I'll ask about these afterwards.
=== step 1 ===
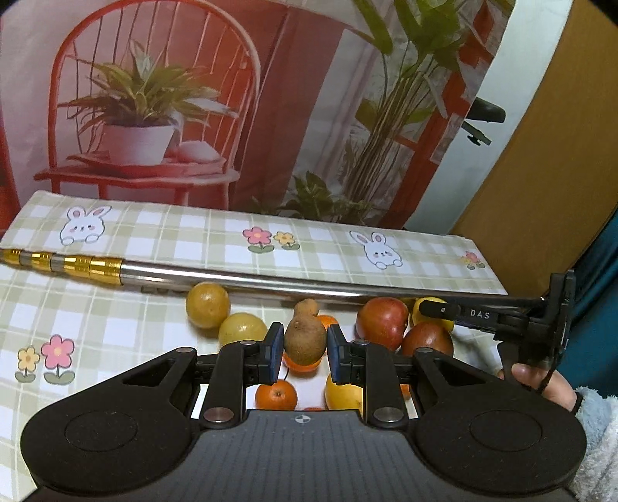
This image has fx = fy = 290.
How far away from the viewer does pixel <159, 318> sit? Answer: 26.2 cm
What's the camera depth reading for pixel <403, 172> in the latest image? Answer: 64.7 cm
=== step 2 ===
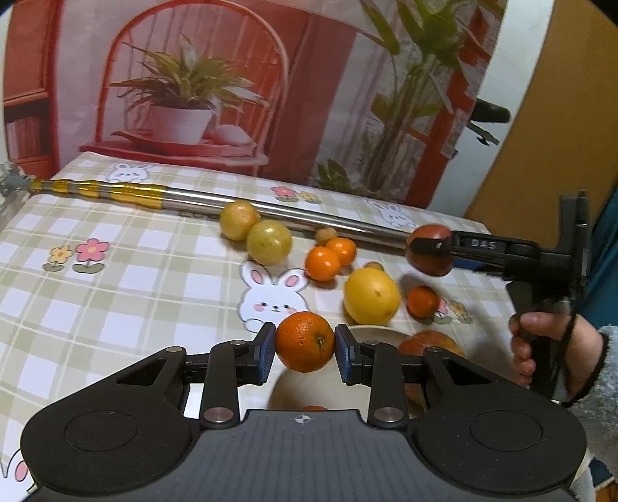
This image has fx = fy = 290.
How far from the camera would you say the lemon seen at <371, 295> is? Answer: 25.1 cm
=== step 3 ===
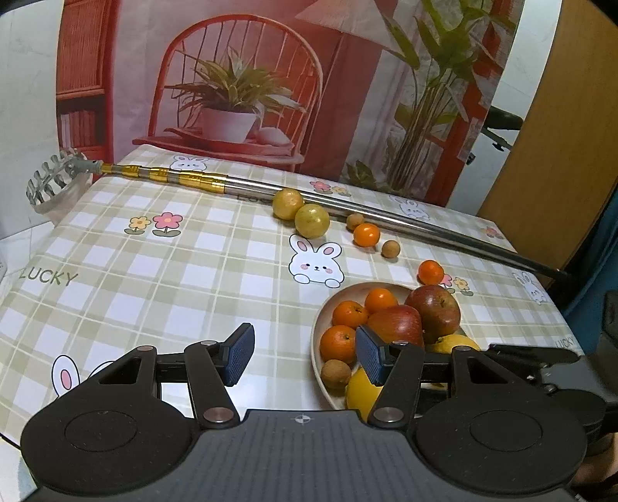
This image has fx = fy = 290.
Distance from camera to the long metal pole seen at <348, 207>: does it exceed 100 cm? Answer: no
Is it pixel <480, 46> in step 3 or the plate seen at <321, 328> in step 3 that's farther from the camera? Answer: pixel <480, 46> in step 3
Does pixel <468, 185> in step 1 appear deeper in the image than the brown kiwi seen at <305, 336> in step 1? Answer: yes
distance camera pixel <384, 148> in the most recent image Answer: 70.8 cm
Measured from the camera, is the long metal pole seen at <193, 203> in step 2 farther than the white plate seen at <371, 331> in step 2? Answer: yes
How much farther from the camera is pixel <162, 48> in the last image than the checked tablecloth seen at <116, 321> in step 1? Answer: 21.9 cm
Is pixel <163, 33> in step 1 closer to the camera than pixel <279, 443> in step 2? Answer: no
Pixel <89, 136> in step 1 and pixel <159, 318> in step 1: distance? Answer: 39.2 cm
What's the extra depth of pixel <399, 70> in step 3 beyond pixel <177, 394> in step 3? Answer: 36.9 cm
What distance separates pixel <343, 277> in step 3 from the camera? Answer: 34.7 cm
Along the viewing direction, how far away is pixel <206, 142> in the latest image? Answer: 64.7 cm
